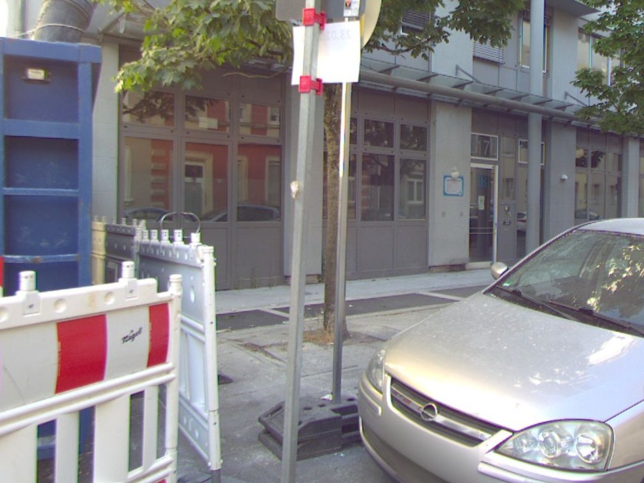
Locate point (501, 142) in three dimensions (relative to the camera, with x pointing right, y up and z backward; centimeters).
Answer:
(497, 261, -1697)

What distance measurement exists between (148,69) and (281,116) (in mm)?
5346

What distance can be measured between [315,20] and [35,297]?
1986mm

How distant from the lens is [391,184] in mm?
12208

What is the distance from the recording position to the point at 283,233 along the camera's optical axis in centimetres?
1095

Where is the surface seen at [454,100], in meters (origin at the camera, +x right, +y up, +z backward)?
(2.74, 2.81, -12.85)

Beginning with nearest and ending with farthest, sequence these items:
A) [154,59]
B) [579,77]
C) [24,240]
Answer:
[24,240] < [154,59] < [579,77]

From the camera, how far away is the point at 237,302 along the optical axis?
29.5ft

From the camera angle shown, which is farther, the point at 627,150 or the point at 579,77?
the point at 627,150

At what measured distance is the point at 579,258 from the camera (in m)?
3.66

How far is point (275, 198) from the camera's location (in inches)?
427

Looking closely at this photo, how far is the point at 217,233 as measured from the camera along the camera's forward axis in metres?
10.3

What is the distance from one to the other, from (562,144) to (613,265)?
12.7 metres

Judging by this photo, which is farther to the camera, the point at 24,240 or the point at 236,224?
the point at 236,224

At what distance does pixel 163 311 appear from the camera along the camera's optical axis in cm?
837

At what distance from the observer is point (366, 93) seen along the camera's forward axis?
11778 millimetres

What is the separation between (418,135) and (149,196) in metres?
5.92

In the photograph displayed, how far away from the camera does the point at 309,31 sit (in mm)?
2333

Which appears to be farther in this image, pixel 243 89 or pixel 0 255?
pixel 243 89

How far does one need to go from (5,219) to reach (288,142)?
7.81 meters

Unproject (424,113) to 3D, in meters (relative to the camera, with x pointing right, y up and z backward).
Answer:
(2.08, 2.49, -12.64)

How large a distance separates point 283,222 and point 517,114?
6715 millimetres

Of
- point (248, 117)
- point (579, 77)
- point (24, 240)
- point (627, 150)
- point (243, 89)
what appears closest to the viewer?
point (24, 240)
